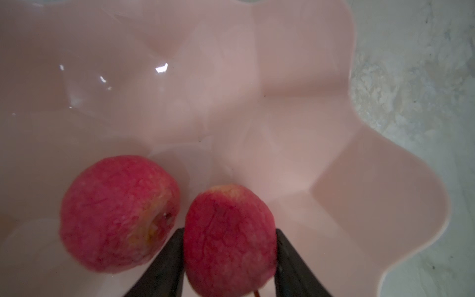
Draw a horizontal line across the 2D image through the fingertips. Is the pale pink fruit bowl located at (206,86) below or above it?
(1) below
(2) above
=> 2
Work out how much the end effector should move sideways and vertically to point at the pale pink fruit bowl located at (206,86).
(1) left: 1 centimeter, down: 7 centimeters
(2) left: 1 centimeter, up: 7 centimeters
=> 2
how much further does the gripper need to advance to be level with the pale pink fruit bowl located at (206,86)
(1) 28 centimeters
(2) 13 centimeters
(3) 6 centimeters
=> 3
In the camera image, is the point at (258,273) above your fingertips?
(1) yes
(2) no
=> 2
